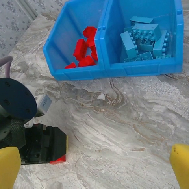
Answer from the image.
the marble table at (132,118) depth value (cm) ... 32.1
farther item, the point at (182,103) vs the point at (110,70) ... point at (110,70)
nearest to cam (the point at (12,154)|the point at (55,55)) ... point at (12,154)
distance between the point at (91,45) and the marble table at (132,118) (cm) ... 23.8
